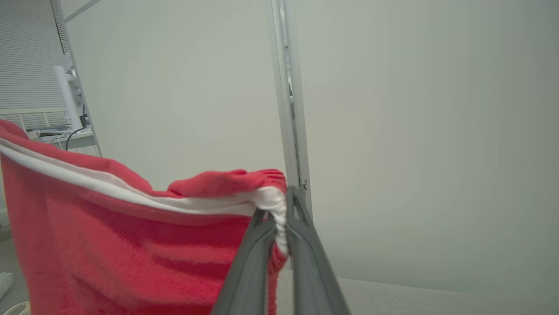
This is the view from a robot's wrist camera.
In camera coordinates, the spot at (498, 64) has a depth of 46 centimeters.
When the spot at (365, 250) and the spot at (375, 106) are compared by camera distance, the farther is the spot at (365, 250).
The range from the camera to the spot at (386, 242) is 64 centimeters.
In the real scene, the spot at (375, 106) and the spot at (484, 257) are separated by 49 centimeters, point to point.
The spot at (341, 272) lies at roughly 72 centimeters from the camera.
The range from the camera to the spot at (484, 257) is 55 centimeters.
